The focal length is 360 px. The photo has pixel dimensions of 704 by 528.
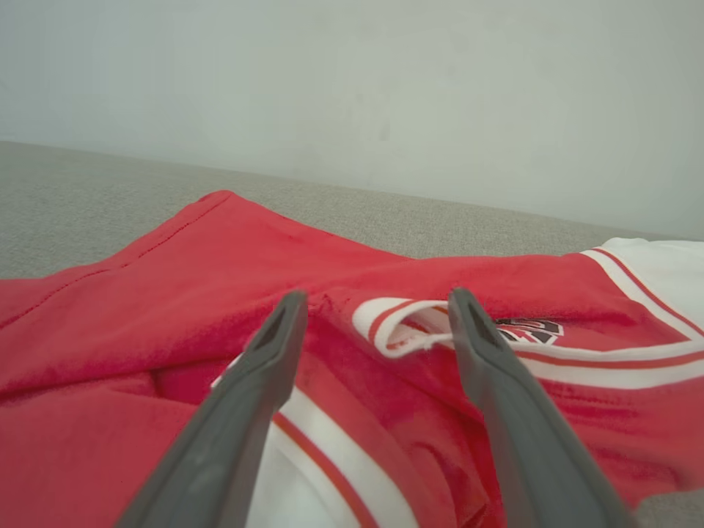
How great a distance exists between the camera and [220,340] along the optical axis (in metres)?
0.161

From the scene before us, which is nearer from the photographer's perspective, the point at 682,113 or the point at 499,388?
the point at 499,388

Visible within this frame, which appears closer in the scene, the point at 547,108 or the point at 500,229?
the point at 500,229

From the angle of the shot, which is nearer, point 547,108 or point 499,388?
point 499,388

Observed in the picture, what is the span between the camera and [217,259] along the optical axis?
8.62 inches

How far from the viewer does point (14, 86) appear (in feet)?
1.886

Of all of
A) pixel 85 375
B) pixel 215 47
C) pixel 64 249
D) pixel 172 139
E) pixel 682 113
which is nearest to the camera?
pixel 85 375

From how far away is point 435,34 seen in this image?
381 millimetres

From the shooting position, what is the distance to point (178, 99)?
510 millimetres

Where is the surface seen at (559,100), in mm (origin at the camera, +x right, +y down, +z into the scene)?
(225, -178, 375)

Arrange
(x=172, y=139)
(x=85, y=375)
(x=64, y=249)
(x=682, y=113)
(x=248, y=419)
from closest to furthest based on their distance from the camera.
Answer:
(x=248, y=419) → (x=85, y=375) → (x=64, y=249) → (x=682, y=113) → (x=172, y=139)

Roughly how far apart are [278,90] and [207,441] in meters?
0.472

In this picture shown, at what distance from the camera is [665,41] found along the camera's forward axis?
0.318m

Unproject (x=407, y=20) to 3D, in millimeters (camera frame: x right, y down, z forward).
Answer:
(58, -253, 382)

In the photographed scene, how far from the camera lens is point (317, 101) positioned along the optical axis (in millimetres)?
457

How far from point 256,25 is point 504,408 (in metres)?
0.489

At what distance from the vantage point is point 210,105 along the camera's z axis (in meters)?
0.502

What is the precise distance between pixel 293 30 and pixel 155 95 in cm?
22.2

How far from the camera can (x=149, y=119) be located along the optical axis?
0.540 metres

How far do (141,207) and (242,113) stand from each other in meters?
0.265

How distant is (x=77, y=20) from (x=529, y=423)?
664 mm

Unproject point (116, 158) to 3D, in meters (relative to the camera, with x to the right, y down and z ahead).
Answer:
(-0.222, -0.100, 0.368)

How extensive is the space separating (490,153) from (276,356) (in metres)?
0.417
